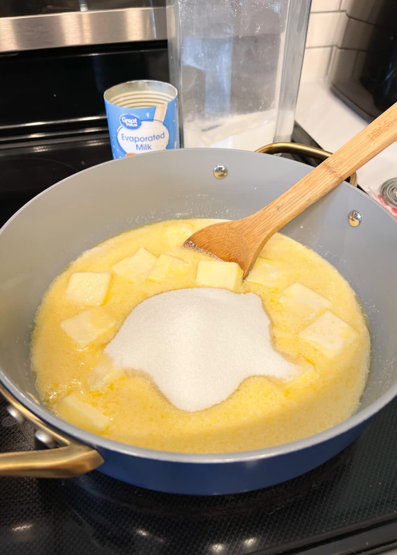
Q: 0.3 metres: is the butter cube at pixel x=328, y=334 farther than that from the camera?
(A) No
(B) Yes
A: (B)
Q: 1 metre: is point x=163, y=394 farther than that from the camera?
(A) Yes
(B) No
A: (B)
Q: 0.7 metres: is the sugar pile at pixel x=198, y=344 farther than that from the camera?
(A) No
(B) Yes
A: (A)
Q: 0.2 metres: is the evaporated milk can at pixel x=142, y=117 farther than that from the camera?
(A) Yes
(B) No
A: (A)
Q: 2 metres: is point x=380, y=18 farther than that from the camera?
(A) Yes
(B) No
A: (B)
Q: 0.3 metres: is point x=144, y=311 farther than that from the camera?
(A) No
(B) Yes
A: (B)
